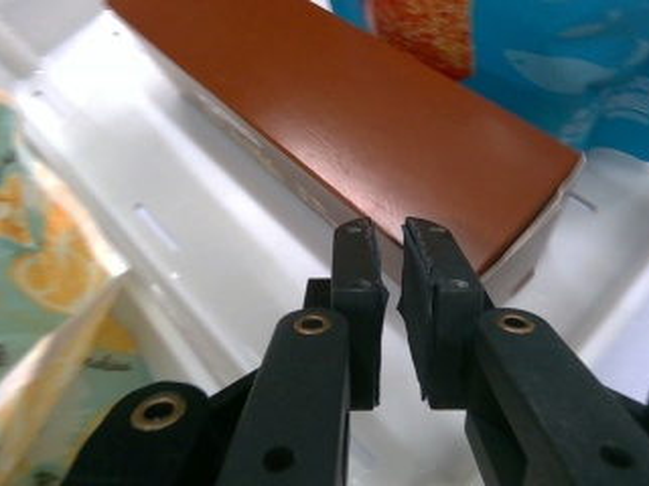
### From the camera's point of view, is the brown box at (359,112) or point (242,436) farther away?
The brown box at (359,112), I'd say.

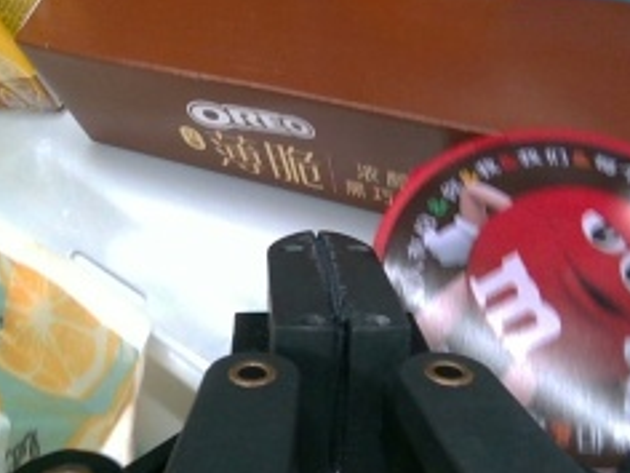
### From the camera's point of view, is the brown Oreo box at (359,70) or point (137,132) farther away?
Point (137,132), I'd say.

